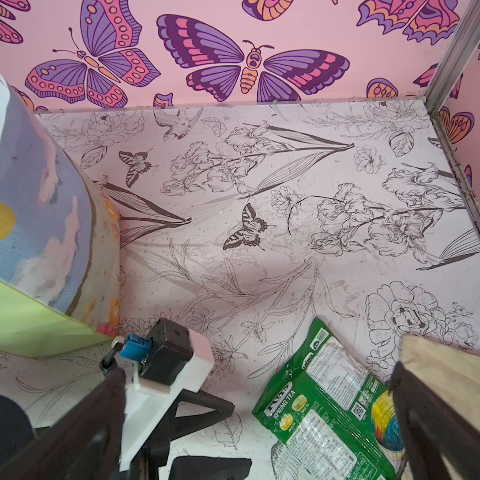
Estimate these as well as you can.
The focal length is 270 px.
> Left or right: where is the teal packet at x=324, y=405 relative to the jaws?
It's right for the teal packet at x=324, y=405.
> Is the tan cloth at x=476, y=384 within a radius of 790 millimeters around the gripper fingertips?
yes
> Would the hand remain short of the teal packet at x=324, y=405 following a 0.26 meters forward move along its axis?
no
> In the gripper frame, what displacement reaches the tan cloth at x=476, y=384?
Move the gripper 255 millimeters right, 199 millimeters down and 150 millimeters forward.
